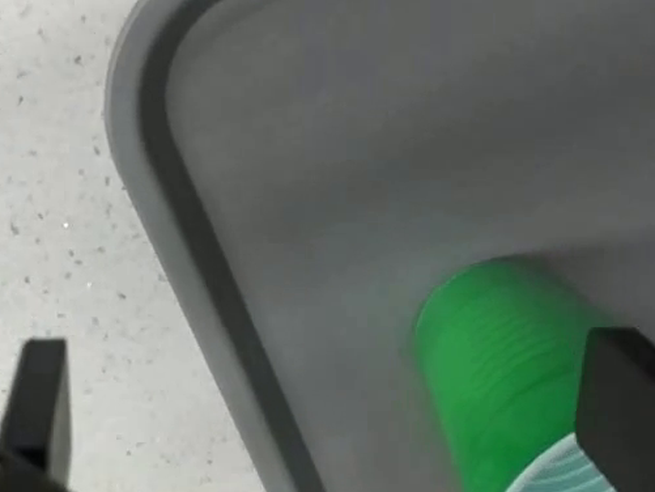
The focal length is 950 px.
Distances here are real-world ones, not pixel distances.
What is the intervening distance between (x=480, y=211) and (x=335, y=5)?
0.092m

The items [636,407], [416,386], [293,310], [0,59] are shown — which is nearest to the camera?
[636,407]

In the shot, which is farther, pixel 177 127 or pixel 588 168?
pixel 588 168

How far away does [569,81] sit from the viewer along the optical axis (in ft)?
1.124

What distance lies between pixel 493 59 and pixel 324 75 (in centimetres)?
5.6

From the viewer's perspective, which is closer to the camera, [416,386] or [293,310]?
[293,310]

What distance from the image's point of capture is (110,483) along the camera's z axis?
14.64 inches

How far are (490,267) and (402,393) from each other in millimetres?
61

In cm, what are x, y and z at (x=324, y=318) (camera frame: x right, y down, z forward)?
(-0.2, 2.7, 35.9)

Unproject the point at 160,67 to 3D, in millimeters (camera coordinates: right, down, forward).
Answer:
(-53, -57, 302)

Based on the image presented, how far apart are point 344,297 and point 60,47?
0.447ft

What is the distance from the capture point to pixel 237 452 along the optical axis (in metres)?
0.378

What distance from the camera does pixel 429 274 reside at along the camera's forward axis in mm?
361

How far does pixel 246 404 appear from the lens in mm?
350

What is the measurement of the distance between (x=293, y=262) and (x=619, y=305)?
0.125m

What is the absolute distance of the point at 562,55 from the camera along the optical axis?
1.112ft

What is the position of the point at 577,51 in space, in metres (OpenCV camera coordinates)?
(0.080, -0.064, 0.339)

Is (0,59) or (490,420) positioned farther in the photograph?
(0,59)

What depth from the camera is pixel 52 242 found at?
12.88 inches

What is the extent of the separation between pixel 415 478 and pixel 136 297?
13.9 centimetres

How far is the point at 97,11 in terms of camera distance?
299mm

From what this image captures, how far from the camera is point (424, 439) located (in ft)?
1.281

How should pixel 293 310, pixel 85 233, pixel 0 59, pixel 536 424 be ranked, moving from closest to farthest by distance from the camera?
pixel 536 424 < pixel 0 59 < pixel 85 233 < pixel 293 310
